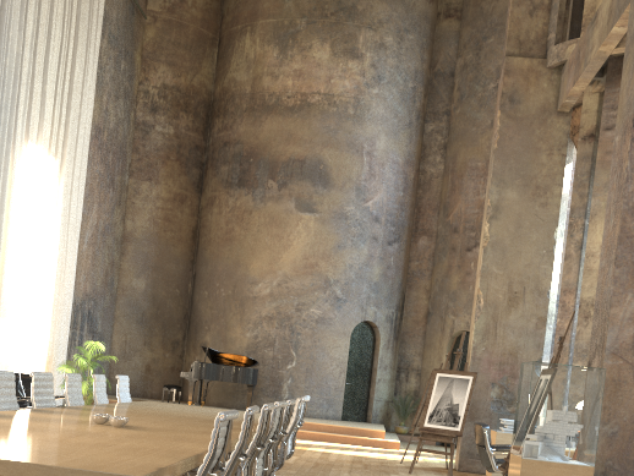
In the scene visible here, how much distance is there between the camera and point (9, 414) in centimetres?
670

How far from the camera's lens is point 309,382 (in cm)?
2349

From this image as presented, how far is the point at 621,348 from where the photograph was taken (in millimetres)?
10006

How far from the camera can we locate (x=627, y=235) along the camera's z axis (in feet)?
33.3

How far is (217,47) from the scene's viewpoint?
2641cm

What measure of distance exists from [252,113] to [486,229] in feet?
29.0

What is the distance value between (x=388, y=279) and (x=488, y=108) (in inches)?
169

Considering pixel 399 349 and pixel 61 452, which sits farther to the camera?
pixel 399 349

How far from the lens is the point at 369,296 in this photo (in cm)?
2425

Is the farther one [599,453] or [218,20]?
[218,20]

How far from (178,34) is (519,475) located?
18.3m

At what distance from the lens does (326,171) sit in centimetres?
2407

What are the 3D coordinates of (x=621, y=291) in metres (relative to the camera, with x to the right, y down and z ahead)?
(2.76, 0.51, 10.07)

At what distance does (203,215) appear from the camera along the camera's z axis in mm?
25512

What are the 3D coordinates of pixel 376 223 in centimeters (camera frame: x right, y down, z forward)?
(130, -29, 2443)

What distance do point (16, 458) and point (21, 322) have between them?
44.4 feet

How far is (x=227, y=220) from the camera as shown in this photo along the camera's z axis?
80.7ft

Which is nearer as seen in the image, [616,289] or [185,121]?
[616,289]

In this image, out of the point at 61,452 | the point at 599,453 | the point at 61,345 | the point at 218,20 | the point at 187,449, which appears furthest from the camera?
the point at 218,20

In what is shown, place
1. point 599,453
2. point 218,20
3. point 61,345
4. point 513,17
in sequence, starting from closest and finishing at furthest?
point 599,453 < point 513,17 < point 61,345 < point 218,20

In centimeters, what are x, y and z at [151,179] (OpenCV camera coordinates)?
(-378, -132, 2473)

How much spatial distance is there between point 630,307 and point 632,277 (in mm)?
277

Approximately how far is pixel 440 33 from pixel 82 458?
75.3 ft
